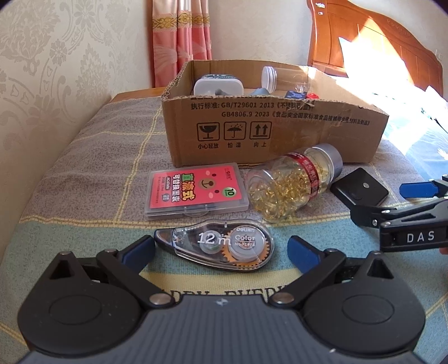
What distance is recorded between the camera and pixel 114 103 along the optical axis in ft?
1.17

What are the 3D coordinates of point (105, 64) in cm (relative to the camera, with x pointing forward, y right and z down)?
(35.9, -26.6, -28.4)

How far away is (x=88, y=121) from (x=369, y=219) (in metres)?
0.45

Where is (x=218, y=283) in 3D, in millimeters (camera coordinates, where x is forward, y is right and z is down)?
(132, -2, 65)

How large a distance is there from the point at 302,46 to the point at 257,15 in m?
0.38

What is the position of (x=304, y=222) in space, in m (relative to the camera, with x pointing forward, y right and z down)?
(0.169, 0.071, 0.029)

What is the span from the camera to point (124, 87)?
0.49 m

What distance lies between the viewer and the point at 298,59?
1210mm

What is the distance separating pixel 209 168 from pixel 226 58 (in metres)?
1.30

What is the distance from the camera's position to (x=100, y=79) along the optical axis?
354 mm

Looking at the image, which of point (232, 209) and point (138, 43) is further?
point (138, 43)

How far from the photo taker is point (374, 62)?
94.7 centimetres

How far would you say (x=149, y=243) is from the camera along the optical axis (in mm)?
131

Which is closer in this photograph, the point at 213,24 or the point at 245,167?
the point at 245,167

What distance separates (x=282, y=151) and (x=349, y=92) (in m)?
0.17

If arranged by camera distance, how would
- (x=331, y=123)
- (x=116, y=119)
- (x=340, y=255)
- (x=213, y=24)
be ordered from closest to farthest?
(x=340, y=255) → (x=331, y=123) → (x=116, y=119) → (x=213, y=24)

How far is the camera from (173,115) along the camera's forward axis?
0.552 ft

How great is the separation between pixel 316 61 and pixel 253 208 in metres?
1.34

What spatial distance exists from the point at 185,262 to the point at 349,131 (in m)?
0.20

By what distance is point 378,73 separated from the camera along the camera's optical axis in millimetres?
965

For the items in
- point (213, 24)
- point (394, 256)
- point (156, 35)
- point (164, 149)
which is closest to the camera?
point (394, 256)

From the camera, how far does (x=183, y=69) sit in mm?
272

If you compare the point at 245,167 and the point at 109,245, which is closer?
the point at 109,245
